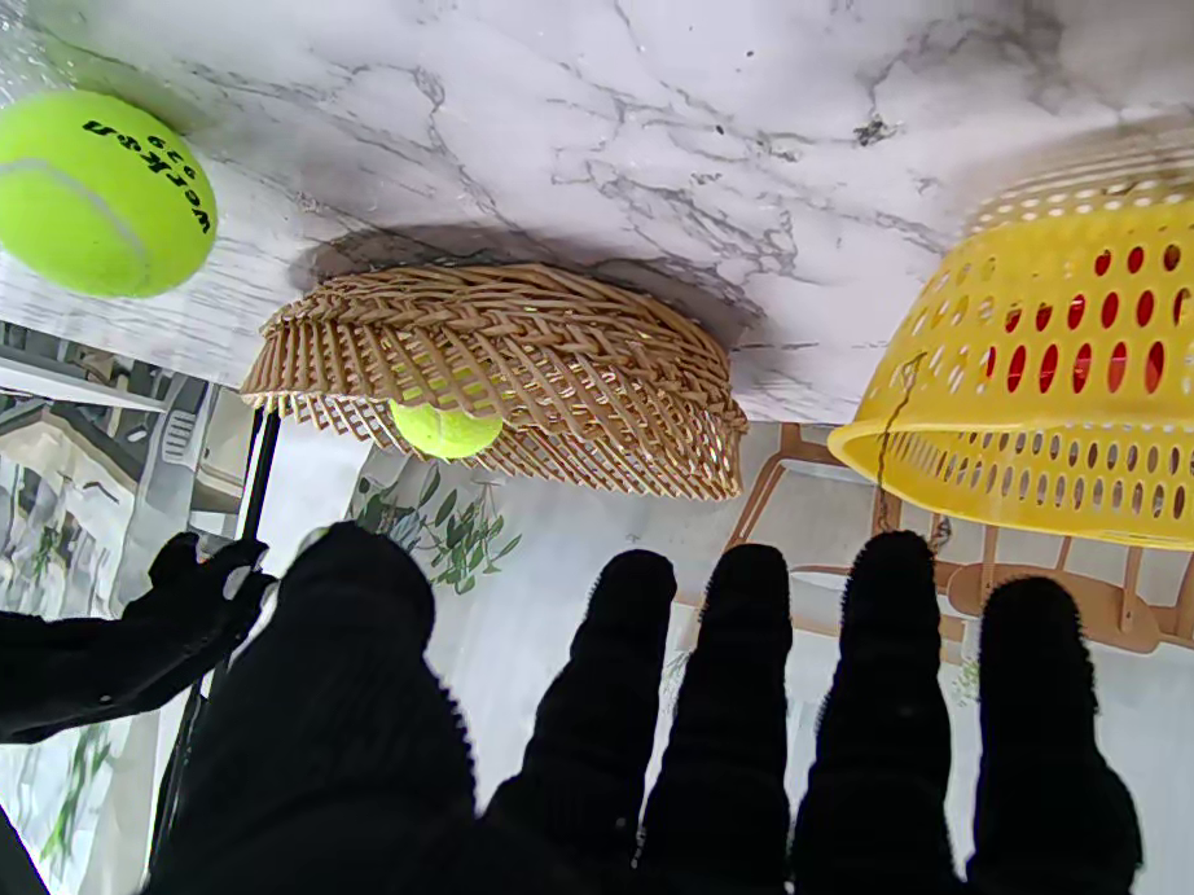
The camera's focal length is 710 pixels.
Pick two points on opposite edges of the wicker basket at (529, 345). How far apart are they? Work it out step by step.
True size ≈ 24.1 cm
Opposite edges: (271, 321), (742, 411)
Apparent size = √((742 - 271)² + (411 - 321)²) = 480 px
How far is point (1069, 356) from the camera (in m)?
0.158
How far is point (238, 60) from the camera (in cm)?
19.7
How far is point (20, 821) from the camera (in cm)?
181.0
